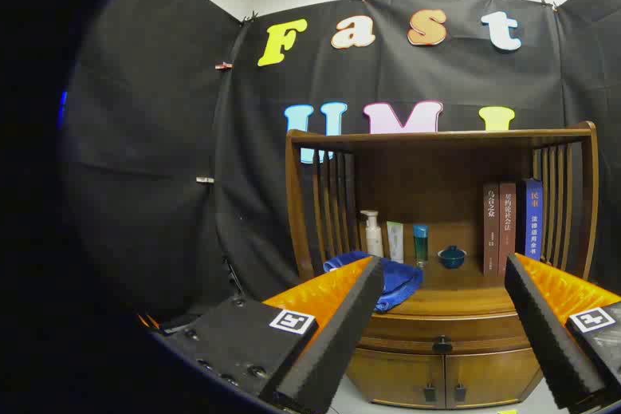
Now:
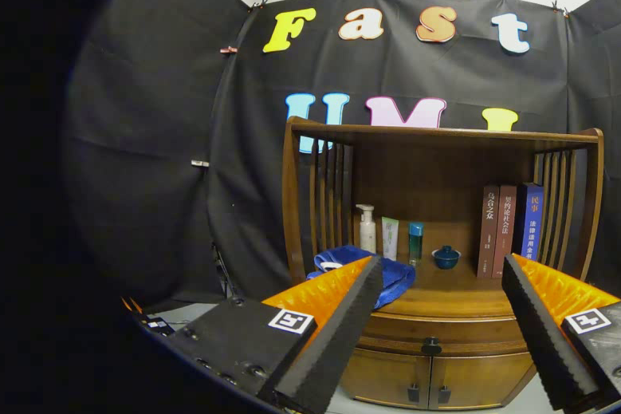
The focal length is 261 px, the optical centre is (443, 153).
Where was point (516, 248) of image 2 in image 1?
[520, 244]
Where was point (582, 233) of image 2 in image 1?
[582, 226]
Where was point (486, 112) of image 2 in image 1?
[483, 112]
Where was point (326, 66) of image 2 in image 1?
[321, 76]
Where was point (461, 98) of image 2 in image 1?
[457, 99]
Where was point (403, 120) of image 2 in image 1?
[402, 125]
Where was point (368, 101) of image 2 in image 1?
[366, 108]
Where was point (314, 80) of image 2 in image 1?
[311, 91]
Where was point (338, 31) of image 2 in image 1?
[330, 40]
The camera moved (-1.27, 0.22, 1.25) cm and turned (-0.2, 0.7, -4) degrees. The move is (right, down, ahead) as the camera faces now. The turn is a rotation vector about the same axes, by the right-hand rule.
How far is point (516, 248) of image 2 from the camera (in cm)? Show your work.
In image 1: (520, 244)
Lens distortion: too large to triangulate
Estimated depth ≈ 55.9 cm
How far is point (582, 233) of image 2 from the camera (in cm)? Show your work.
In image 1: (582, 226)
Lens distortion: too large to triangulate
Estimated depth ≈ 39.2 cm
